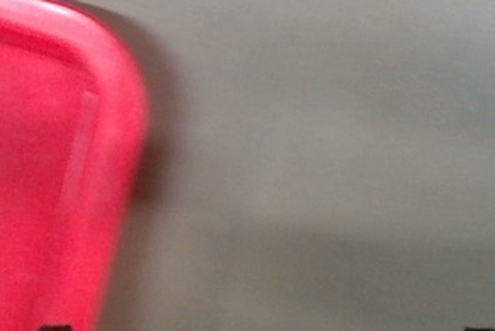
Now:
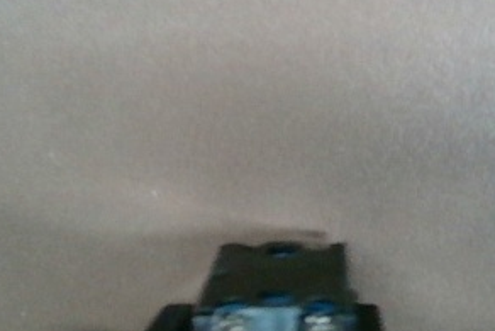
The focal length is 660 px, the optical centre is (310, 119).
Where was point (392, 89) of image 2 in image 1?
out of view
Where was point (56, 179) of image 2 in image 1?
[475, 244]
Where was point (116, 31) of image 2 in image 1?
out of view
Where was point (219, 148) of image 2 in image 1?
out of view
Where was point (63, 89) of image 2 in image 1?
[479, 199]
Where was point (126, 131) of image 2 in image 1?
out of view
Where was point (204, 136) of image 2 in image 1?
out of view
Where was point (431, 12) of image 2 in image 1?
out of view
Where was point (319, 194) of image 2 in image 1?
out of view
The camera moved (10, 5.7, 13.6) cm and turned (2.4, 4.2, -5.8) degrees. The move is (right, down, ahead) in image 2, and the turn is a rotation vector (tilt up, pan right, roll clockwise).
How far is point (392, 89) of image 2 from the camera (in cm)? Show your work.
Same point in image 1: out of view, so can't triangulate
Depth by eye ≈ 15.1 cm
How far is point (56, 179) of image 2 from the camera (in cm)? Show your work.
Same point in image 1: (475, 244)
Lens distortion: small
Without the rotation = (475, 244) rotated by (-2.4, -4.2, 5.8) degrees = (411, 284)
Disparity in x = 411 - 56 = 355 px
Pixels from centre = 411 - 310 = 101 px
Depth = (focal length * move right - pixels from centre * move ahead) / disparity = (660 * 10 - 101 * 13.6) / 355 = (6600 - 1373.6) / 355 = 5226.4 / 355 = 14.7 cm
